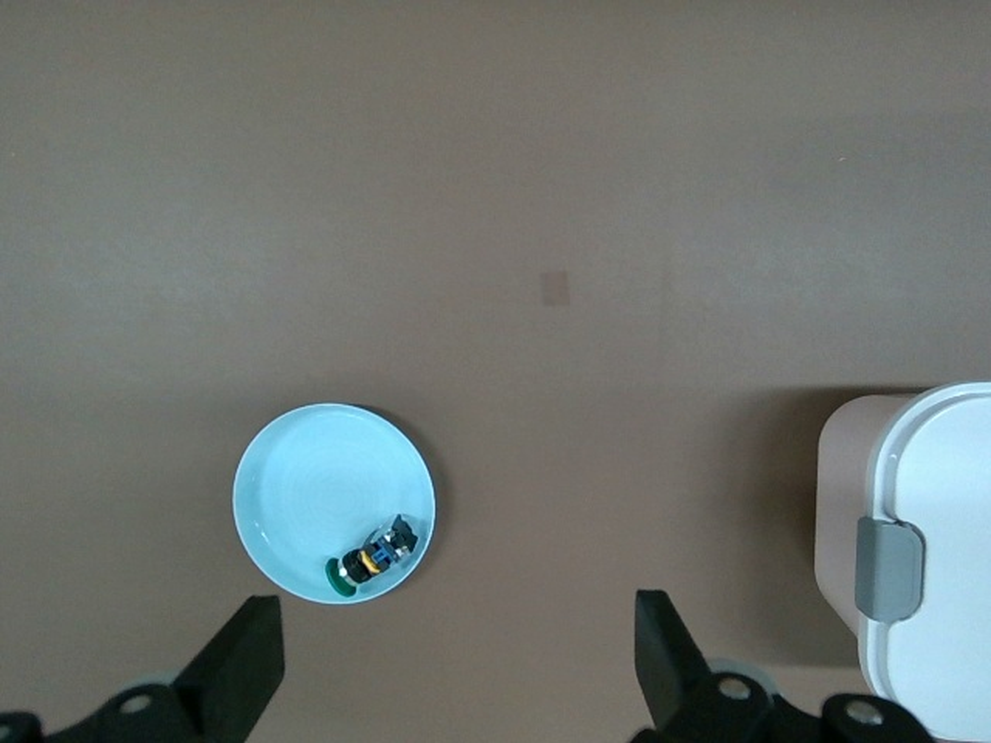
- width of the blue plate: 7 in
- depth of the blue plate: 22 in
